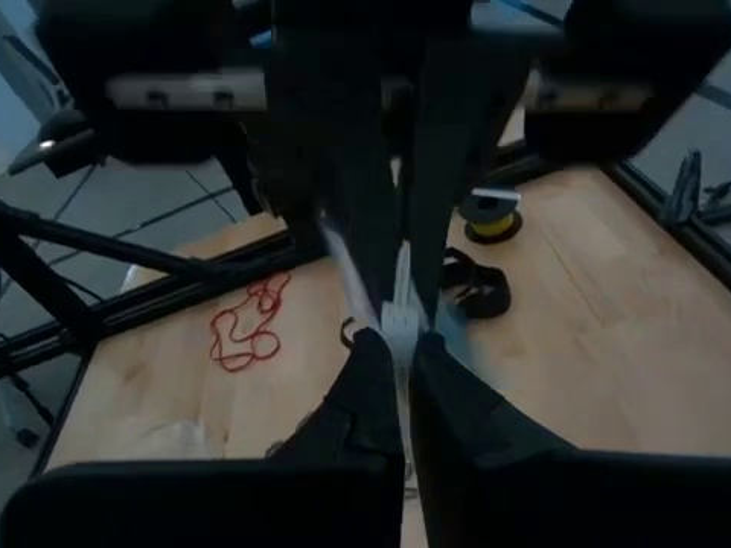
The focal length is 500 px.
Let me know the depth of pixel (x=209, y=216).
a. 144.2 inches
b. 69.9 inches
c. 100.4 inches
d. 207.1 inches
c
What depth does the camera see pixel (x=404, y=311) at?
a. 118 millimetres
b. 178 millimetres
a
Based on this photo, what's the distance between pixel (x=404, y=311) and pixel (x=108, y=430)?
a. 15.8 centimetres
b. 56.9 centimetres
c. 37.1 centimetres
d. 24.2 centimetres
b
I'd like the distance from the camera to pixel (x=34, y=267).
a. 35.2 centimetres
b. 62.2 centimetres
b
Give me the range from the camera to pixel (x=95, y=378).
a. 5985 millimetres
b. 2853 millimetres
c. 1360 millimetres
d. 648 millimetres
d
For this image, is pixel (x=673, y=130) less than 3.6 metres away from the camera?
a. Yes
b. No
a
